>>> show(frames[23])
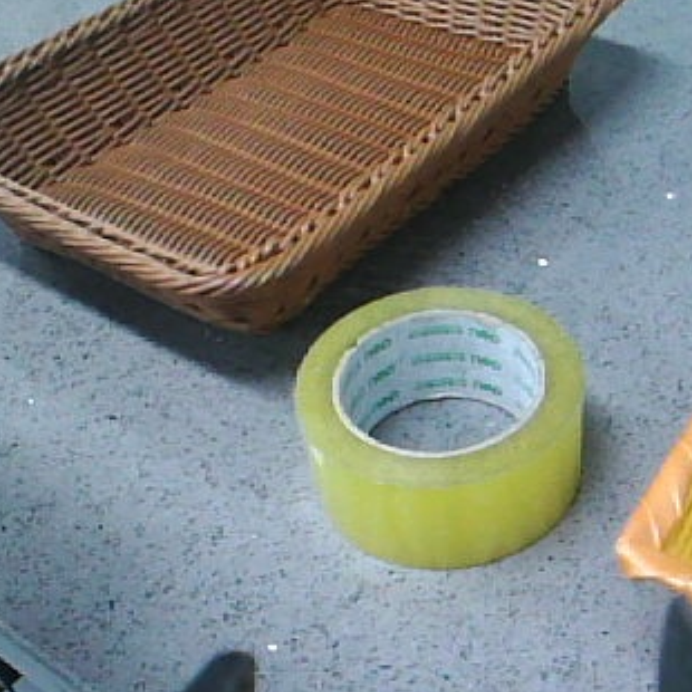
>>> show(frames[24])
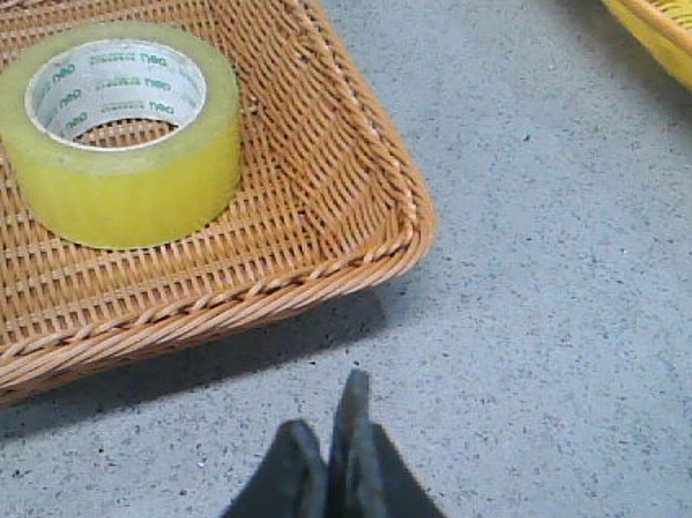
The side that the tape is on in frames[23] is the right.
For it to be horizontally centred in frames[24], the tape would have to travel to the right.
